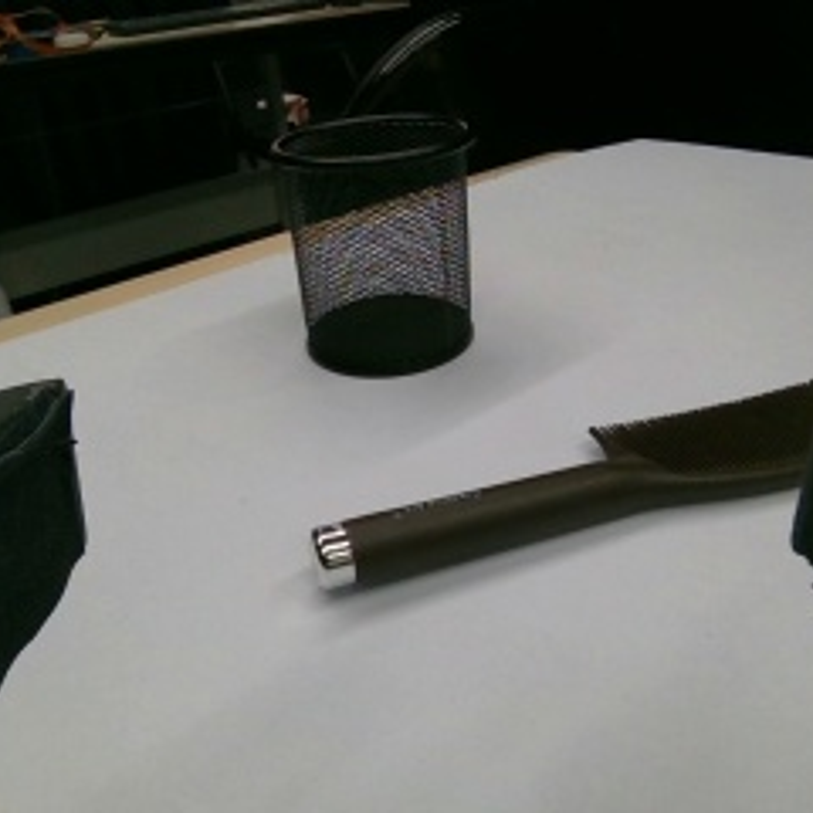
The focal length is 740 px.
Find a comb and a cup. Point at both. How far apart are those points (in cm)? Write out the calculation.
Comb: pixel (726, 448), depth ≈ 25.6 cm
Cup: pixel (374, 167), depth ≈ 28.6 cm
Offset across the image ≈ 16.4 cm
Depth offset = 28.6 − 25.6 = 3.0 cm
Distance = √(offset across the image² + depth offset²) = √(16.4² + 3.0²) = 16.7 cm
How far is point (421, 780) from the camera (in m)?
0.170
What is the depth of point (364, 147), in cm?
34.7
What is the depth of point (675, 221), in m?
0.490
